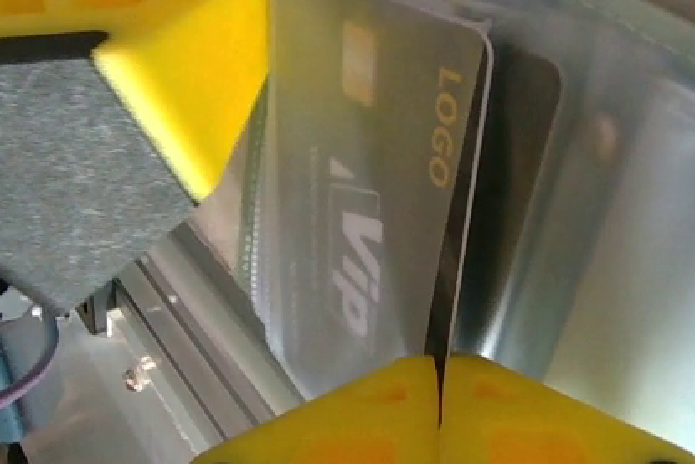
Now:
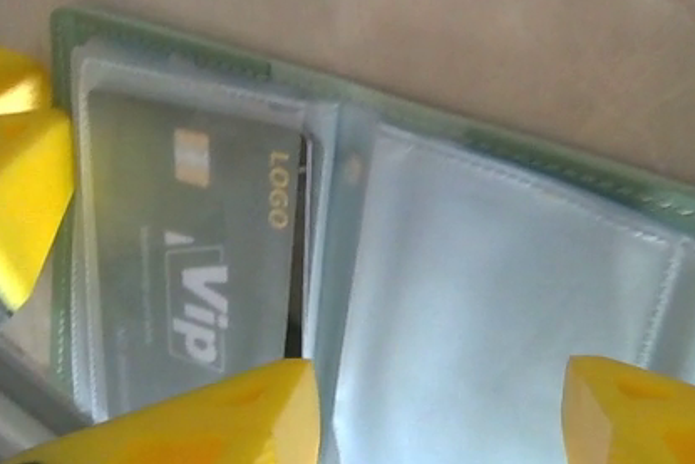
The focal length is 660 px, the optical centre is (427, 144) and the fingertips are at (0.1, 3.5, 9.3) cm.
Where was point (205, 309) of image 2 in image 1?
[360, 268]
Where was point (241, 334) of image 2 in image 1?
[389, 313]
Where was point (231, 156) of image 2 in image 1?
[399, 71]
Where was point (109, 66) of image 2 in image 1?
out of view
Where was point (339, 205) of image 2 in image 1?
[569, 181]
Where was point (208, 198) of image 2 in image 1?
[370, 124]
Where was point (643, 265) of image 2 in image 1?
out of view
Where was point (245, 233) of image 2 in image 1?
[402, 183]
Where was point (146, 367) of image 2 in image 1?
[311, 317]
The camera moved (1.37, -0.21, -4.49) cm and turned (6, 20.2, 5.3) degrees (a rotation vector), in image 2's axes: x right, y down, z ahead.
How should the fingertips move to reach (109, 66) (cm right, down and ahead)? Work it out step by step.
Same point in image 1: out of view, so can't triangulate
Depth by eye ~ 13.4 cm
Right of the camera = (x - centre x) * depth / focal length = (109 - 427) * 13.4 / 660 = -6.5 cm
Down from the camera = (y - centre y) * depth / focal length = (66 - 144) * 13.4 / 660 = -1.6 cm
From the fingertips = (right, down, depth) - fingertips = (-6.5, -1.6, 13.4) - (0.1, 3.5, 9.3) = (-6.6, -5.1, 4.1) cm
Between the fingers? no
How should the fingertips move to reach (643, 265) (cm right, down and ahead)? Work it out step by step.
Same point in image 1: out of view, so can't triangulate
Depth by eye ~ 10.1 cm
Right of the camera = (x - centre x) * depth / focal length = (643 - 427) * 10.1 / 660 = 3.3 cm
Down from the camera = (y - centre y) * depth / focal length = (265 - 144) * 10.1 / 660 = 1.9 cm
From the fingertips = (right, down, depth) - fingertips = (3.3, 1.9, 10.1) - (0.1, 3.5, 9.3) = (3.2, -1.6, 0.8) cm
Between the fingers? maybe
